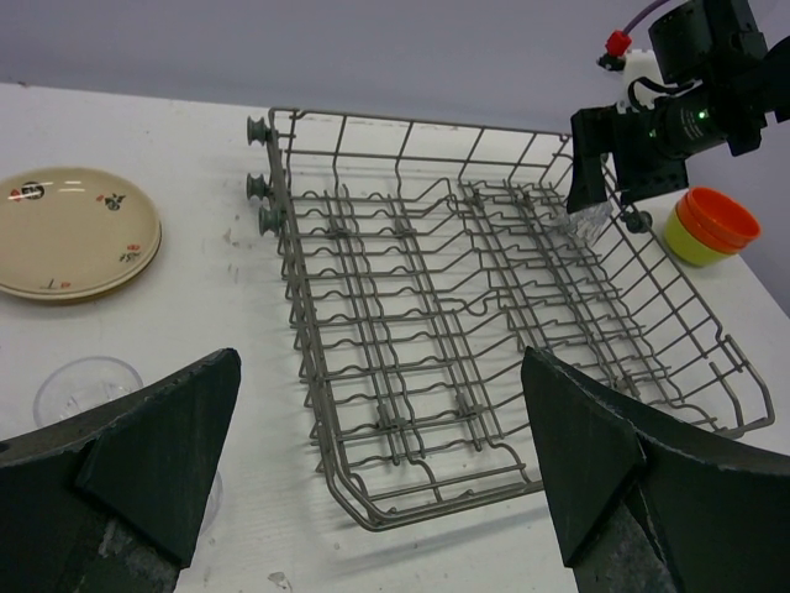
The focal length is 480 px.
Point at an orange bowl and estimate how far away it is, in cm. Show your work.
Location: (722, 216)
Opposite edges: (695, 188), (748, 241)
Span in the image = sqrt((748 - 695)**2 + (241 - 188)**2) = 75 px
True span ~ 11.0 cm
Depth = focal length * true span / span in the image = 480 * 11.0 / 75 = 70.4 cm
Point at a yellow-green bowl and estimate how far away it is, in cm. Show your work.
Location: (686, 247)
Opposite edges: (666, 225), (712, 262)
Span in the image = sqrt((712 - 666)**2 + (262 - 225)**2) = 59 px
True span ~ 8.5 cm
Depth = focal length * true span / span in the image = 480 * 8.5 / 59 = 69.2 cm
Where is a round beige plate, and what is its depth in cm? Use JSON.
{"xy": [80, 231], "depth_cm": 44.4}
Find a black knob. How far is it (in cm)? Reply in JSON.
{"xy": [259, 132], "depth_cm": 49.4}
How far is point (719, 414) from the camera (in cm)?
56.9
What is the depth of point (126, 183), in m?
0.478
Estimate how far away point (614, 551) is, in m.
0.087
